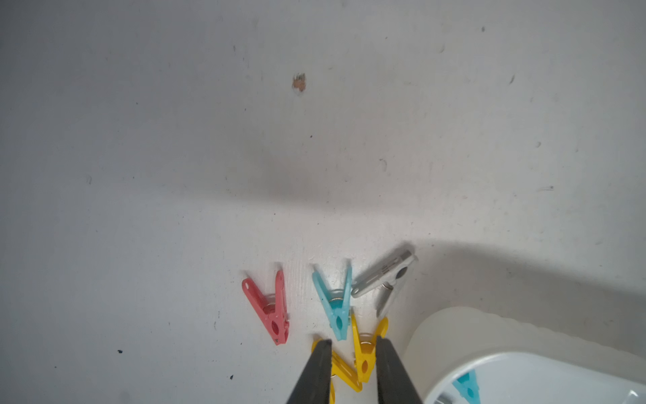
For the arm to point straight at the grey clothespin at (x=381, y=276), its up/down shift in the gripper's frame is 4 cm down.
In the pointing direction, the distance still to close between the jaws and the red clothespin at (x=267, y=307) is 7 cm.
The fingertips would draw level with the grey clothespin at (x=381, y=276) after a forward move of 8 cm.
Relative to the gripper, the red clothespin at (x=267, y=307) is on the left.
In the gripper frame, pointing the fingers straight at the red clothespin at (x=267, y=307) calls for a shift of 6 cm left and 6 cm down.
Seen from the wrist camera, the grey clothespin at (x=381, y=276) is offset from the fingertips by 4 cm right.
